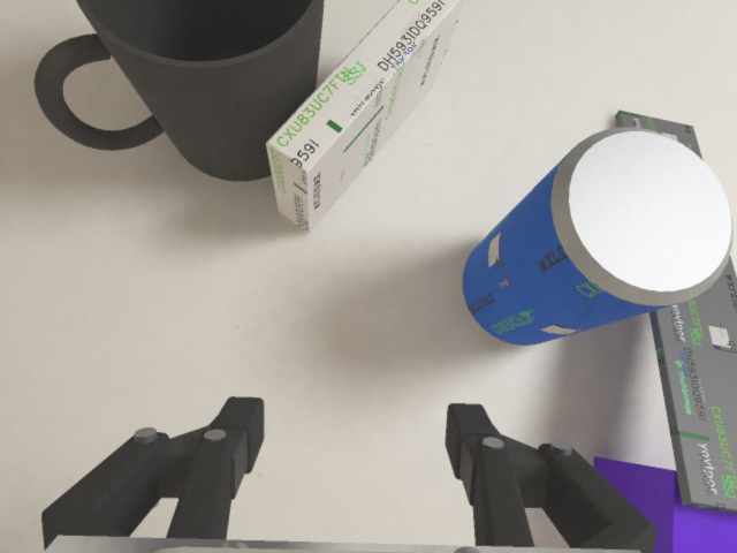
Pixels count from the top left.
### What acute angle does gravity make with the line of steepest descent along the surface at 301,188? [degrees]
0

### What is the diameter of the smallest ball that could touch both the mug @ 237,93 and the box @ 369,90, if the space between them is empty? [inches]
0.3

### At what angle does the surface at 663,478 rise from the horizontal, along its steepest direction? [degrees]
90

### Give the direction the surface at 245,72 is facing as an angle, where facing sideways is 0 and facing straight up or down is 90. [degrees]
2

